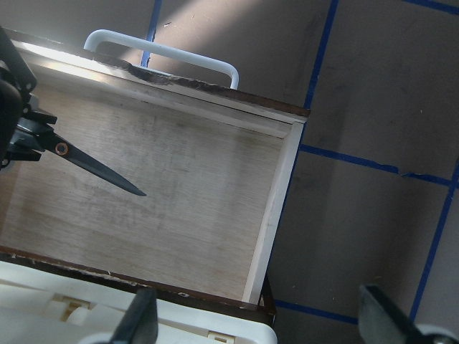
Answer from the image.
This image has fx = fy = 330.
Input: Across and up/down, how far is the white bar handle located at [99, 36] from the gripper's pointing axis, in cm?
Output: left by 14.9 centimeters, then up by 17.9 centimeters
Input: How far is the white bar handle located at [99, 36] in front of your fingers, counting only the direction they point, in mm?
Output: roughly 200 millimeters
